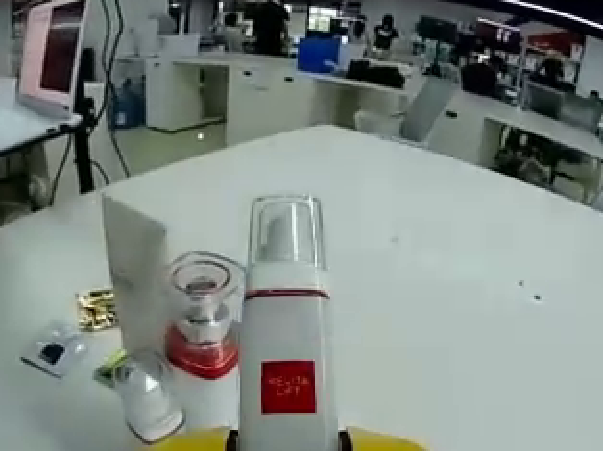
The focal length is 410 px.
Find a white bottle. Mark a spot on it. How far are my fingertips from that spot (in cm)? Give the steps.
Where the fingertips would meet: at (327, 417), depth ≈ 12.8 cm
White bottle: at (287, 377), depth ≈ 11.2 cm
Ahead = object depth - fingertip depth = 11.2 - 12.8 = -1.6 cm
Right of the fingertips ≈ -1.3 cm
Down from the fingertips ≈ -2.0 cm
Distance = sqrt(ahead^2 + right^2 + down^2) = sqrt((-1.6)^2 + (-1.3)^2 + (-2.0)^2) = 2.9 cm
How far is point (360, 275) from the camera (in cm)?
50.1
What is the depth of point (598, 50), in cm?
359.8
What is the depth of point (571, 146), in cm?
184.2
